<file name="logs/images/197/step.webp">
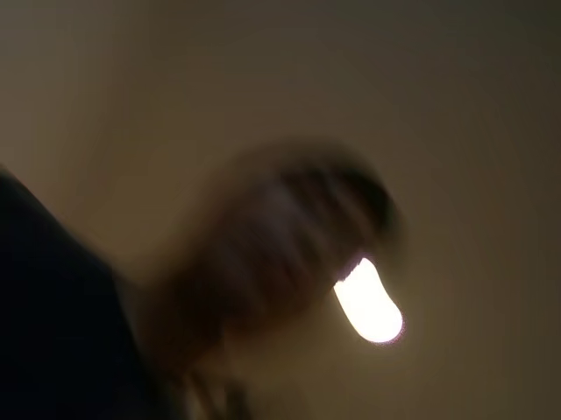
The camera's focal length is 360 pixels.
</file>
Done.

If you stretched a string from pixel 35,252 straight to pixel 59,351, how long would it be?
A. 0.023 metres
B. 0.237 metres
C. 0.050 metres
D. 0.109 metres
A
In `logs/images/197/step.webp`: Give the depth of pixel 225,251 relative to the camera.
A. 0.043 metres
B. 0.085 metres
B
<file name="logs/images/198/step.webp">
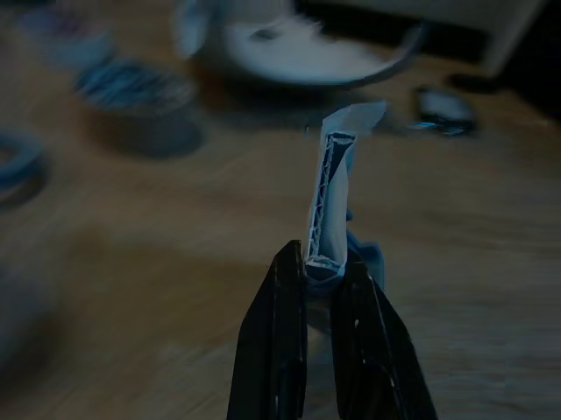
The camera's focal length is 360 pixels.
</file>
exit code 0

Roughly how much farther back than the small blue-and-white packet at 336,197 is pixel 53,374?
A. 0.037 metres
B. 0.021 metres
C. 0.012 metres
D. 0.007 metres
A
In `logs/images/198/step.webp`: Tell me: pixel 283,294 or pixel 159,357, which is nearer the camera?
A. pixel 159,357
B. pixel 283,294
B
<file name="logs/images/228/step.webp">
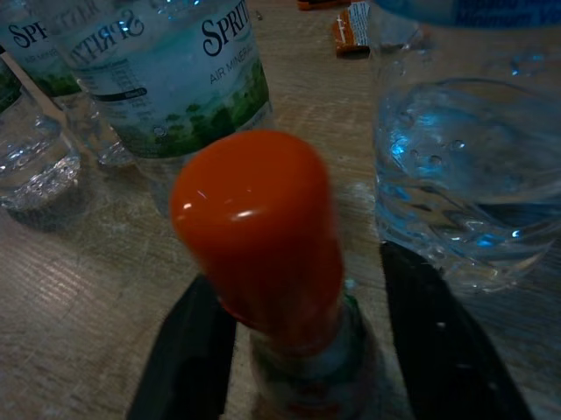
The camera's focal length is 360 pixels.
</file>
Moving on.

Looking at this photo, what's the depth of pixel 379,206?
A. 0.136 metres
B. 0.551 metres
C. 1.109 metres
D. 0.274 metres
A
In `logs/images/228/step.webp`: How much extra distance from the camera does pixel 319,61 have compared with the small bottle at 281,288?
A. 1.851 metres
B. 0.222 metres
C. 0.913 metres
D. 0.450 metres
B
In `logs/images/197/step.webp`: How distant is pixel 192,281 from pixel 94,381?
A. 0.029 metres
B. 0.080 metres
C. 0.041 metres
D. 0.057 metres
A
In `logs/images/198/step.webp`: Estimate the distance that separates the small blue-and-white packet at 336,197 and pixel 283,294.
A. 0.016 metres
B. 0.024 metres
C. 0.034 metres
C
